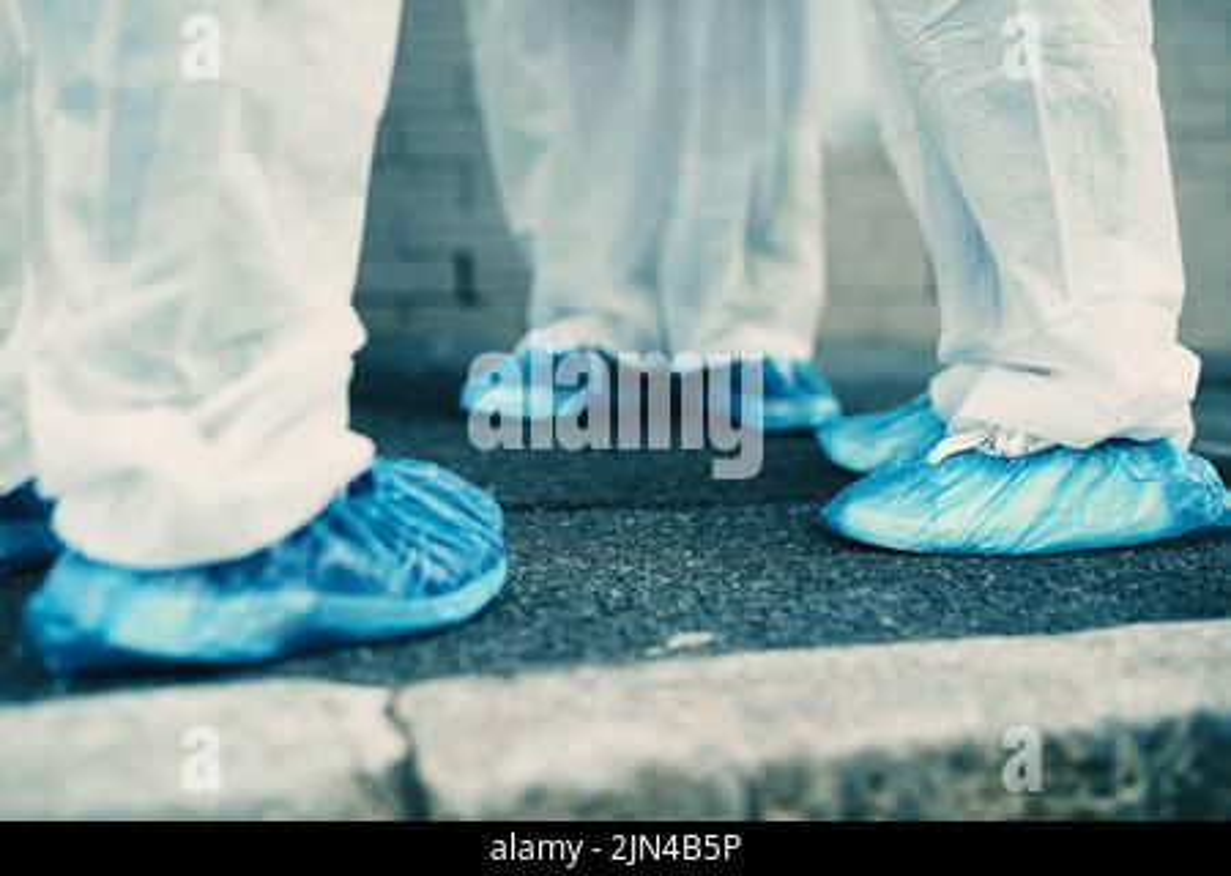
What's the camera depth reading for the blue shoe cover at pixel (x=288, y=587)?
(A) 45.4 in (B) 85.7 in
(A) 45.4 in
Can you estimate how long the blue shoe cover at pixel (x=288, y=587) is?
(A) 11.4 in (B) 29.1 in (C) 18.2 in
(A) 11.4 in
